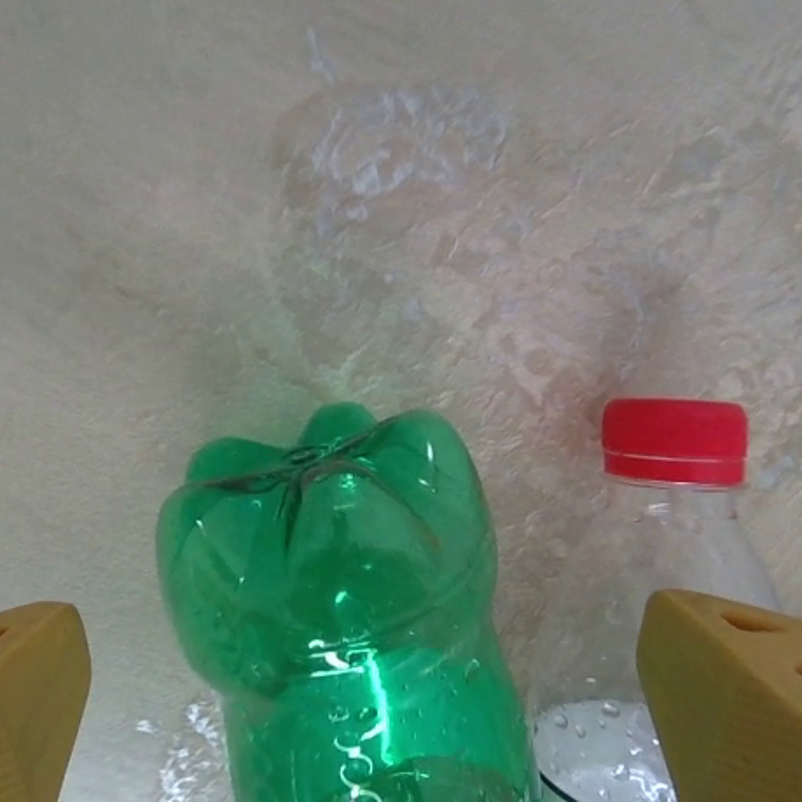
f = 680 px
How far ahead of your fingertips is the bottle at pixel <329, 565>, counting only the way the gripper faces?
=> 14 mm
